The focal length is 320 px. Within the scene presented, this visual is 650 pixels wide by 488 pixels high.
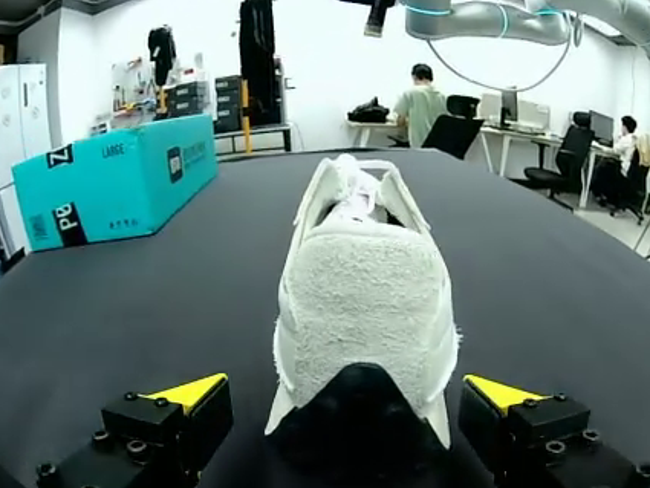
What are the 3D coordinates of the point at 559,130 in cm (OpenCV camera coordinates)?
(294.6, -150.2, 315.2)

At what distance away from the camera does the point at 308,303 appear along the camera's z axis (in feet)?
0.328

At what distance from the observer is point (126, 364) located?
0.630ft

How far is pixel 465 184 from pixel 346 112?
2.646 meters

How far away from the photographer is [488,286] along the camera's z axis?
270 millimetres

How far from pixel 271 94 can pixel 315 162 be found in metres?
1.823

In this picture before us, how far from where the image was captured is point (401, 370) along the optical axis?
0.097 meters

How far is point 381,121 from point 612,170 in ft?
10.151

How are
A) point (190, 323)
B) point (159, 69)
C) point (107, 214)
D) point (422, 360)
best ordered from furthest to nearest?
1. point (159, 69)
2. point (107, 214)
3. point (190, 323)
4. point (422, 360)

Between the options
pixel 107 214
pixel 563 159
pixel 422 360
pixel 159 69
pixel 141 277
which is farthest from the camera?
pixel 563 159

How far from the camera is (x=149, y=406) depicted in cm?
6.6

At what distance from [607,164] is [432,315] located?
4.540 metres

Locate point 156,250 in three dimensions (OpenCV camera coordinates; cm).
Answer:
(-21.5, 0.6, 37.4)

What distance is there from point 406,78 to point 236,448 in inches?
133.11

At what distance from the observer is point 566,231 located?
1.254ft

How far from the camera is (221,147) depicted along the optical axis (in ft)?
10.302

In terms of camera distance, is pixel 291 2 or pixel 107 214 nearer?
pixel 107 214

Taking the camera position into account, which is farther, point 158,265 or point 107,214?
point 107,214

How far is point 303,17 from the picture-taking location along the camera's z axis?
8.516 ft

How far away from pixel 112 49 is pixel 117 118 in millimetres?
855

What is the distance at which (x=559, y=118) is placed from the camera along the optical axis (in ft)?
10.132

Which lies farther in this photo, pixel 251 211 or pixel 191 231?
pixel 251 211

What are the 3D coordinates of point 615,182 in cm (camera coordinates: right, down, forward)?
(362.6, -84.0, 278.8)
